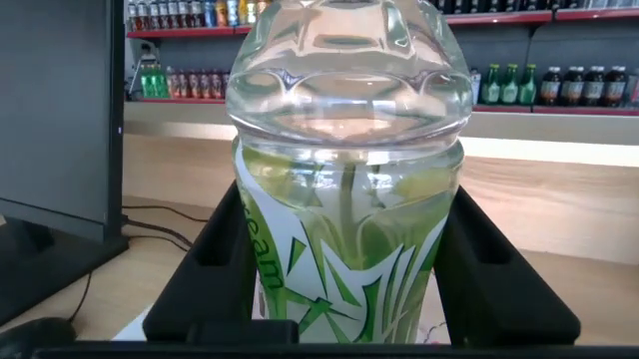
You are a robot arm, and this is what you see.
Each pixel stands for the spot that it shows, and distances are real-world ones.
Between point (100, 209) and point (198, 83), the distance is 1698 mm.
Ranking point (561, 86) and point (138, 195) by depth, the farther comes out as point (561, 86).
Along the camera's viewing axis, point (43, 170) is 301 mm out.
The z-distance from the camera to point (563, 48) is 1556 mm.
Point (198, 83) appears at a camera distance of 1808 mm.
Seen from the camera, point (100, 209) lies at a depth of 279 mm.
